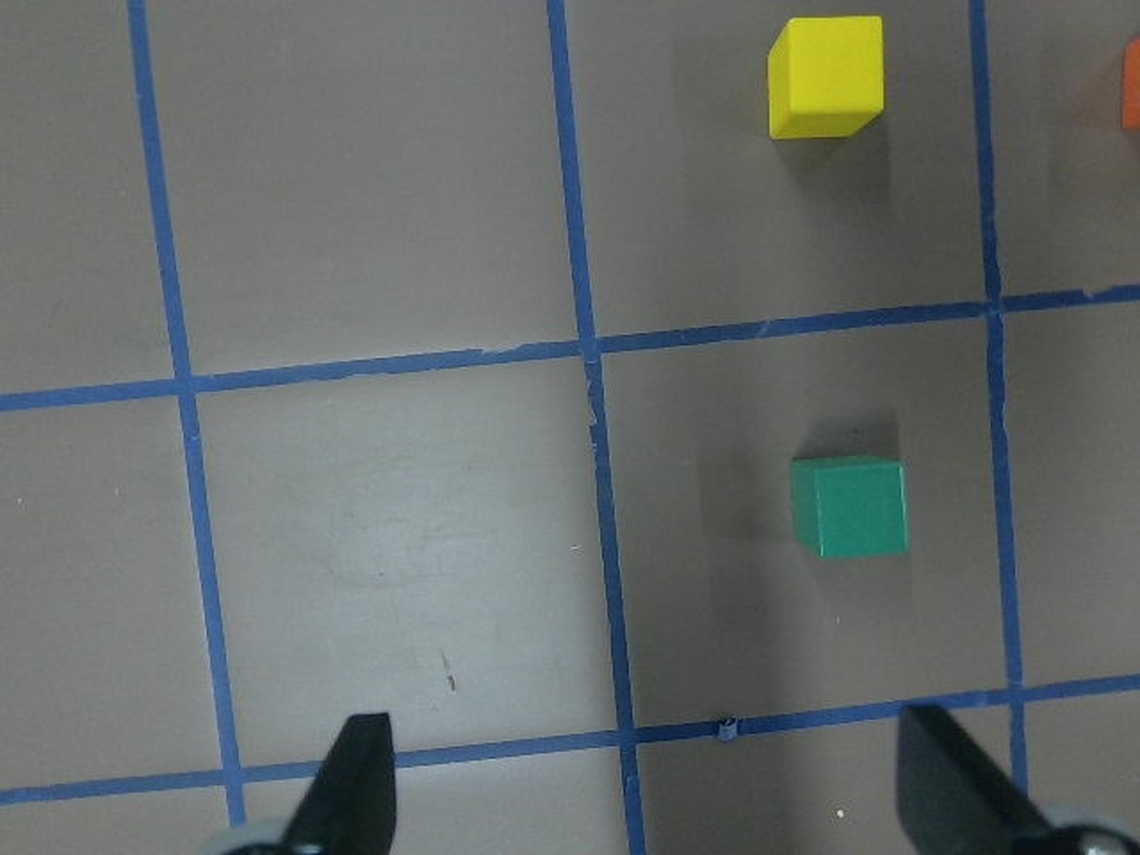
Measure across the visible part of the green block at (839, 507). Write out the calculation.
Actual size ~ 6.2 cm
Edge pixels: (793, 510), (905, 504)
Apparent size = sqrt((905 - 793)**2 + (510 - 504)**2) = 112 px
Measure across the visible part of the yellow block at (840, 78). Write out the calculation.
Actual size ~ 6.1 cm
Edge pixels: (768, 78), (884, 78)
Apparent size = 884 - 768 = 116 px
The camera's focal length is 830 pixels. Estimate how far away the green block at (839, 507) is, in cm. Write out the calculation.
Distance from the camera = focal length * actual size / apparent size = 830 * 6.2 / 112 = 45.9 cm
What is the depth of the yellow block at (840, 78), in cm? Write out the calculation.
Distance from the camera = focal length * actual size / apparent size = 830 * 6.1 / 116 = 43.6 cm
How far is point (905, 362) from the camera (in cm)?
48.9
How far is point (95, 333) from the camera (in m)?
0.479
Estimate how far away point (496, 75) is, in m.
0.474
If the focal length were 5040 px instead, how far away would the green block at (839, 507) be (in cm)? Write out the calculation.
Distance from the camera = focal length * actual size / apparent size = 5040 * 6.2 / 112 = 279.0 cm
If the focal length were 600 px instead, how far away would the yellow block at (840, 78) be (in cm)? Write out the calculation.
Distance from the camera = focal length * actual size / apparent size = 600 * 6.1 / 116 = 31.6 cm
